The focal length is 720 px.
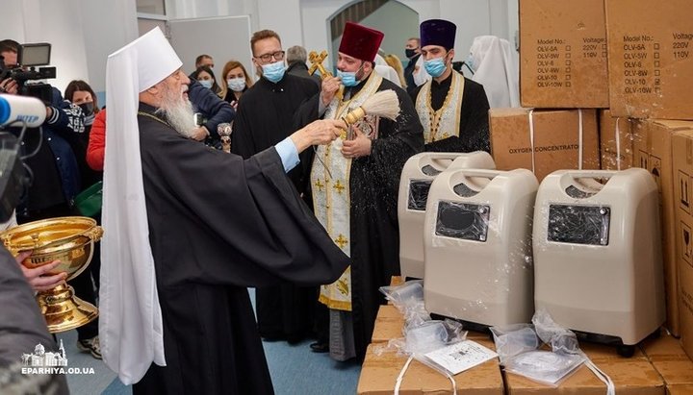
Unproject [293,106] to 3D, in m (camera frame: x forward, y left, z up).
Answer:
(3.97, 0.30, 0.51)

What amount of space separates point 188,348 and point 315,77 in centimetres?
271

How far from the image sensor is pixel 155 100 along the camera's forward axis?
7.32ft

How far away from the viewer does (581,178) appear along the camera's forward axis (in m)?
1.79

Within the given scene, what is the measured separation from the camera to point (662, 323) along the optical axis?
5.64 ft

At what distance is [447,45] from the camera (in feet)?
12.4

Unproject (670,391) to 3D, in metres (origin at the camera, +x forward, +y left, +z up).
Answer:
(1.44, -0.65, -0.39)

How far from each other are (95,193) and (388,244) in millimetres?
1690

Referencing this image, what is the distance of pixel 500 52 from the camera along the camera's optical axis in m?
5.36

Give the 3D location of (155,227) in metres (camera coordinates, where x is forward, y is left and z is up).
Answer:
(2.10, 0.56, -0.09)

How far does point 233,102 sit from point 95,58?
4.02 feet

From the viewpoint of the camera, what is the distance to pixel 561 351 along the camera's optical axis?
5.26ft

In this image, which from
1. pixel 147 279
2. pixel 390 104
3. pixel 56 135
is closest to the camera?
pixel 147 279

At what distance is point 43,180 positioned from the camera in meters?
3.72

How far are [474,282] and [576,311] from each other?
0.24 meters

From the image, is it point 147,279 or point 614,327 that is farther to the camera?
point 147,279

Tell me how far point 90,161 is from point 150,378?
5.82 feet

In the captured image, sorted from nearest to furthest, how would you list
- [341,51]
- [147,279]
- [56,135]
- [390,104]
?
[147,279] → [390,104] → [341,51] → [56,135]

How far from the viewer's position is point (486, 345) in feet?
5.59

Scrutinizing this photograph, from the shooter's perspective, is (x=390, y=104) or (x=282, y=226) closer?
(x=282, y=226)

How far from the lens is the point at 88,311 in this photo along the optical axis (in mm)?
1921

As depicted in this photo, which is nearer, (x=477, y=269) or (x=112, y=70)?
(x=477, y=269)

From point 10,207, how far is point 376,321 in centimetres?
133
